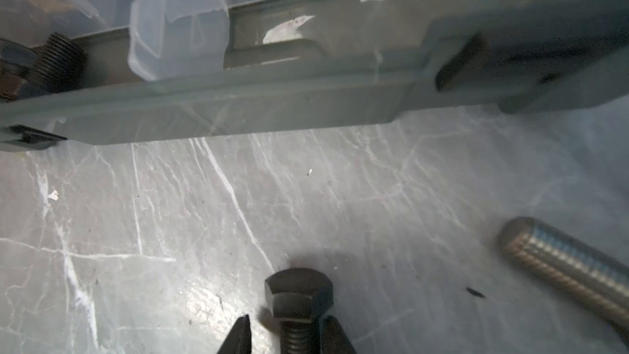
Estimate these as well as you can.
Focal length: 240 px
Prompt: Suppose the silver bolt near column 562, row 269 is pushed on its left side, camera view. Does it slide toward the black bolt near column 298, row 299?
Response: no

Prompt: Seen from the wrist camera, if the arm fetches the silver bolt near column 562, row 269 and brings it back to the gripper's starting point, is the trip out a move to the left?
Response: no

